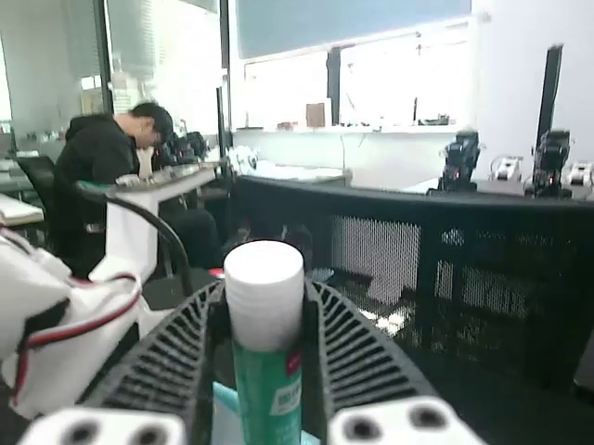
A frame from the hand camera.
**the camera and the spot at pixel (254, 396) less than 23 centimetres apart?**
yes

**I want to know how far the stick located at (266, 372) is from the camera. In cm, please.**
11.7 centimetres

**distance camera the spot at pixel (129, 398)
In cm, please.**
8.0 centimetres

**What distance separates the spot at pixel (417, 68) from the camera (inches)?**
80.8 inches

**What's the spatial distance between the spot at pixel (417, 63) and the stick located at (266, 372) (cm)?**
217.5 centimetres

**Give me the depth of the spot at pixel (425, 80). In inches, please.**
80.3 inches

